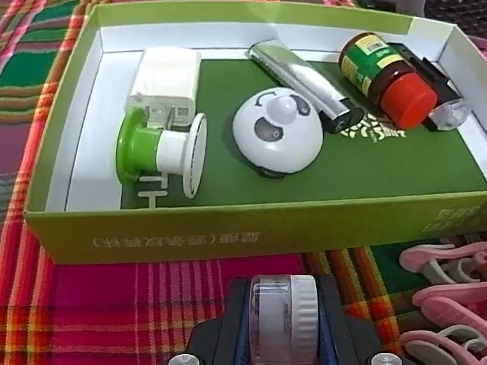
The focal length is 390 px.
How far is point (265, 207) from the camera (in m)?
0.124
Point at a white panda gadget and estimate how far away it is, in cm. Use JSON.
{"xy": [278, 131], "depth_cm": 16.9}
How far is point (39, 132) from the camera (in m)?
0.176
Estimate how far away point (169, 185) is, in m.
0.165
